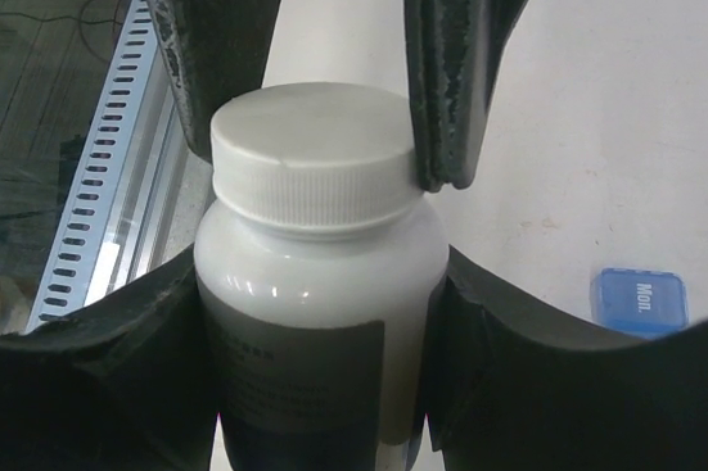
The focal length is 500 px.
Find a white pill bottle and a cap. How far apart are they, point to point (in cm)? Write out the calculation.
White pill bottle: pixel (321, 249), depth ≈ 8.1 cm
Cap: pixel (310, 155), depth ≈ 7.6 cm
Offset across the image ≈ 1.5 cm
Depth offset = 8.1 - 7.6 = 0.5 cm
Total distance = √(offset across the image² + depth offset²) = √(1.5² + 0.5²) = 1.6 cm
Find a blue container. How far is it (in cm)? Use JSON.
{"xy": [641, 303], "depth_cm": 25.2}
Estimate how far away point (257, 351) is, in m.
0.09
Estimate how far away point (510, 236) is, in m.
0.30
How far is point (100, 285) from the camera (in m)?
0.33
